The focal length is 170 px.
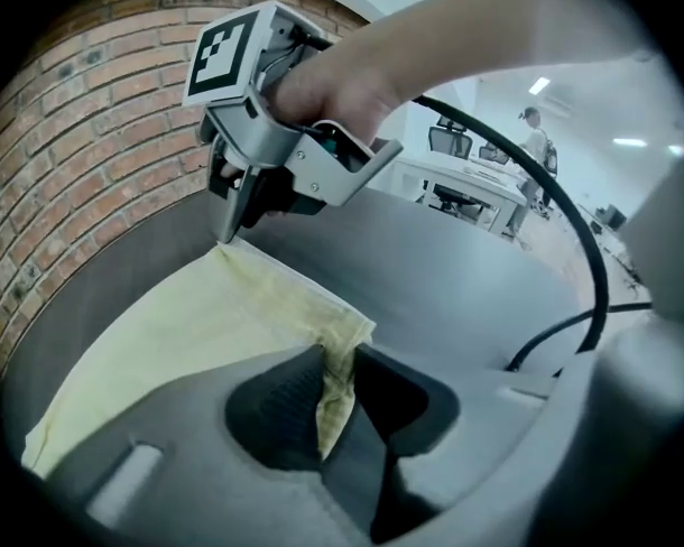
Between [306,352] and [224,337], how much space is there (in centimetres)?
7.9

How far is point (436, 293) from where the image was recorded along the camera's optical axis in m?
0.146

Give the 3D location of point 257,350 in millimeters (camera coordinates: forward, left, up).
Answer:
(116, 64, -60)

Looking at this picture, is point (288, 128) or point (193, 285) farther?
point (193, 285)

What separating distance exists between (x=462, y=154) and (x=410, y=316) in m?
2.215

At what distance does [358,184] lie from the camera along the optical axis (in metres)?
0.089

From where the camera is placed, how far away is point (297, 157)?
8.6 centimetres

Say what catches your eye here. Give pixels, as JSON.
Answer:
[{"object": "pants", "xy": [183, 341]}]

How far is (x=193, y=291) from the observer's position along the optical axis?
13.2 cm

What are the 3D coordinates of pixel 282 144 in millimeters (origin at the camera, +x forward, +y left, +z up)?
(74, 32, 70)

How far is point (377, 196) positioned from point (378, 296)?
22.5 cm

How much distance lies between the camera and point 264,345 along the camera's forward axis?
11.8 centimetres

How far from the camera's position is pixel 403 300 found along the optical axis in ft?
0.463

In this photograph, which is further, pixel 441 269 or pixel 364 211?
pixel 364 211

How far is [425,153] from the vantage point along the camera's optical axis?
871 millimetres

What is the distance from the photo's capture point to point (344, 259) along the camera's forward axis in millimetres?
175

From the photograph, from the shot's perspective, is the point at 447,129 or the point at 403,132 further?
the point at 447,129

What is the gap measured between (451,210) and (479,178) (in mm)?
1351
